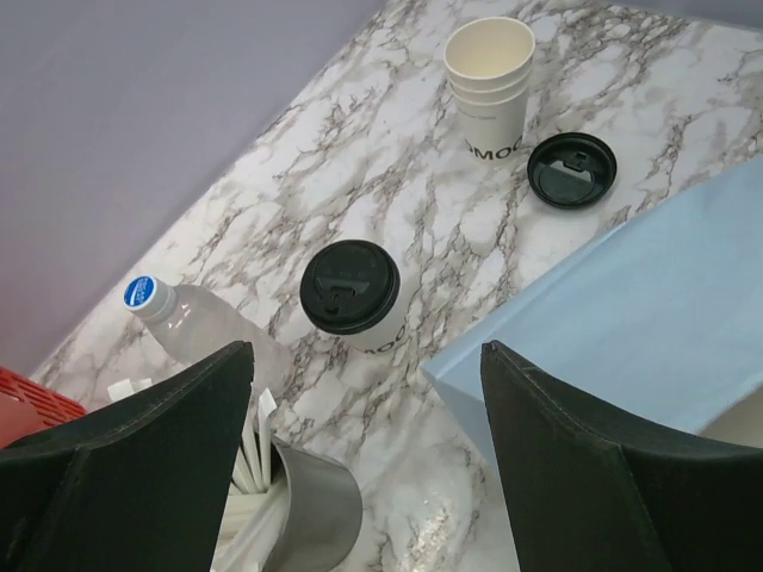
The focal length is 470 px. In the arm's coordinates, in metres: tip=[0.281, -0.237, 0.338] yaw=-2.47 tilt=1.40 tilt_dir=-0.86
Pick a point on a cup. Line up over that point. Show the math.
Cup: at (489, 53)
Spot straight below the gripper: (463, 484)
Offset right in the image ≈ 0.076 m
Offset up in the image ≈ 0.398 m
Image right, in the arm's axes = (cos(yaw), sin(yaw)) = (cos(-2.47), sin(-2.47)) = (-0.783, -0.622)
Image up, in the arm's axes = (-sin(yaw), cos(yaw)) = (0.622, -0.783)
Move = offset right × image right + offset up × image up = 0.076 × (-0.783, -0.622) + 0.398 × (0.622, -0.783) = (0.188, -0.359) m
Goal = tip + move = (0.281, -0.237) + (0.188, -0.359) = (0.469, -0.596) m
Distance to move = √(0.188² + (-0.359)²) = 0.405 m
Lined up before the move (within 0.02 m)? 0.405 ≥ 0.02, so no
